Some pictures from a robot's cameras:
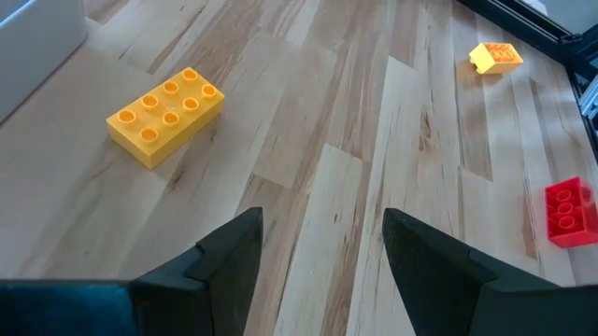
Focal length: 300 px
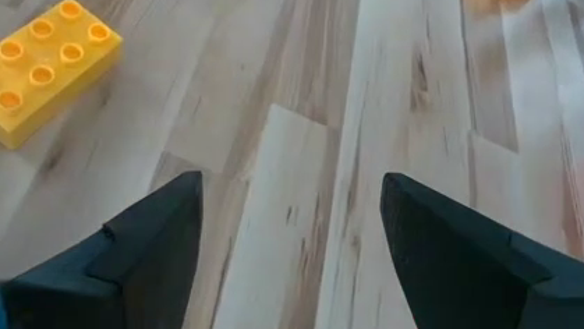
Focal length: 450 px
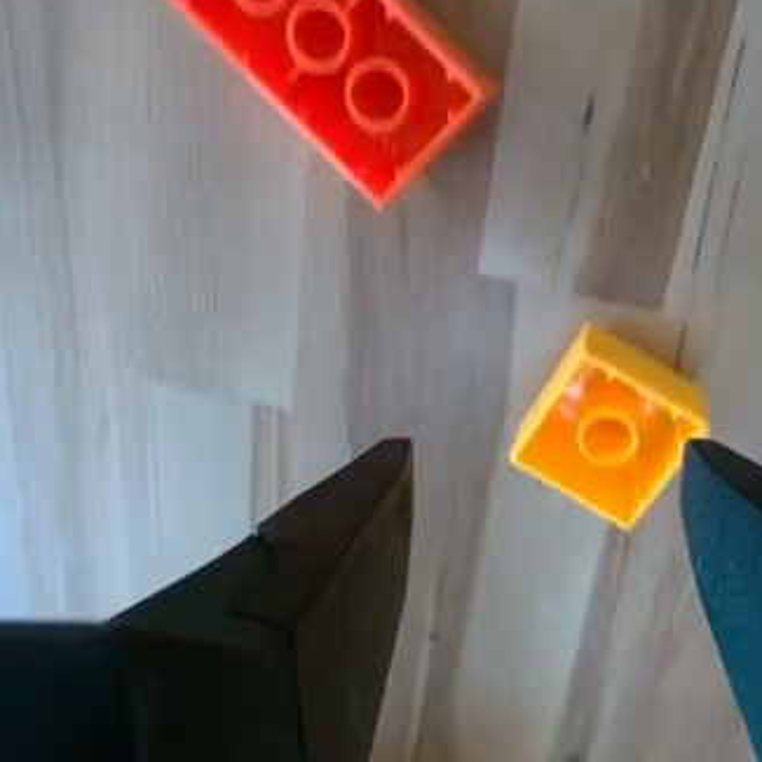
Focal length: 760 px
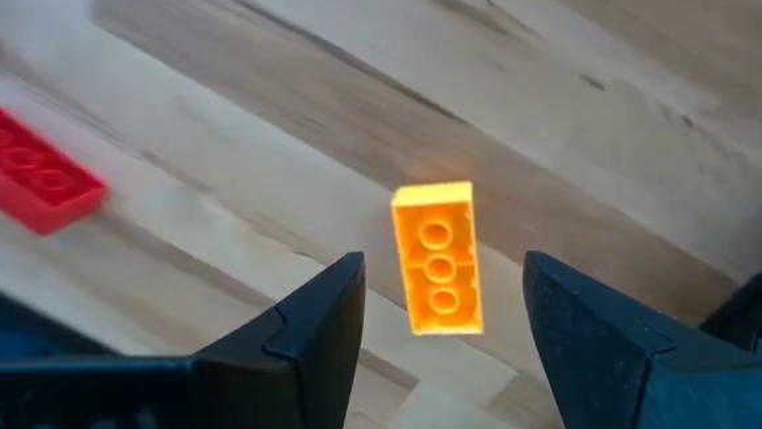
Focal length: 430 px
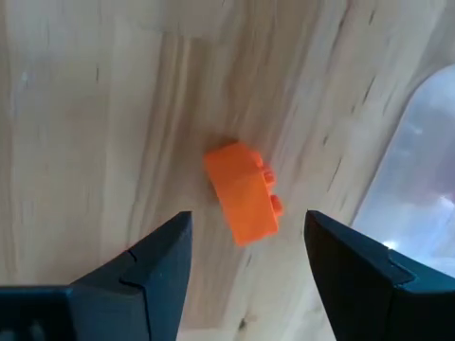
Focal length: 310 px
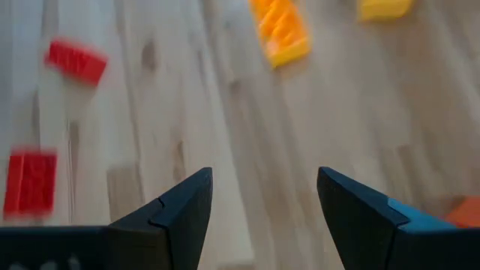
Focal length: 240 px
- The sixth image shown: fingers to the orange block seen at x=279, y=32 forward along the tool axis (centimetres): 10.3
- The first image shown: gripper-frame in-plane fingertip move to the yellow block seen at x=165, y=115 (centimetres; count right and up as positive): -8.9, 2.6
